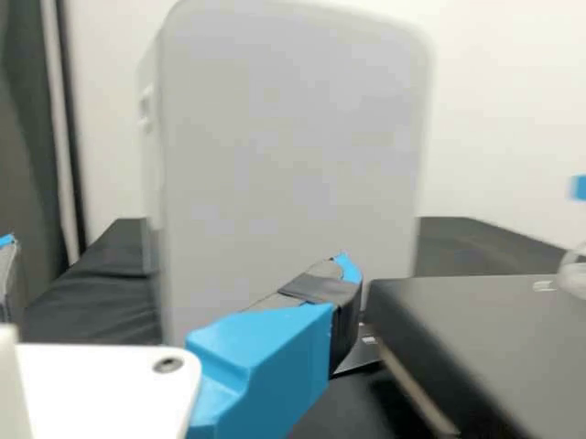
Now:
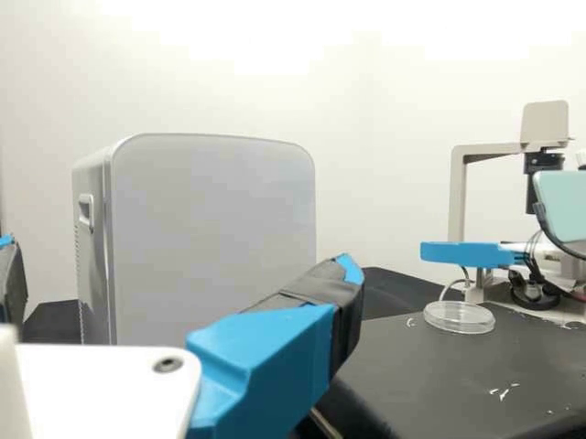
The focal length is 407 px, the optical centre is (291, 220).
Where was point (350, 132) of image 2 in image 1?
[459, 53]
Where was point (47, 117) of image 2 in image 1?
[124, 21]
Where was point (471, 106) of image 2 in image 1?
out of view
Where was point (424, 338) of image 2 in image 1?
[560, 310]
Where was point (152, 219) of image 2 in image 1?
[212, 114]
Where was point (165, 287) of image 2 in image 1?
[224, 205]
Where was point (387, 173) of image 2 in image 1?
[500, 106]
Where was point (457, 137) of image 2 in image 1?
out of view
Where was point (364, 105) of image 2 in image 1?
[482, 20]
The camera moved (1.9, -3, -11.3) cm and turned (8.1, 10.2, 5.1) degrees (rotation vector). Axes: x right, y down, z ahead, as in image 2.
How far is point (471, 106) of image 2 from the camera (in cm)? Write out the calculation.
Same point in image 1: out of view, so can't triangulate
Depth ~ 124.0 cm
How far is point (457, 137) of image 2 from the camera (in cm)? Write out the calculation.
Same point in image 1: out of view, so can't triangulate
Depth ~ 127.7 cm
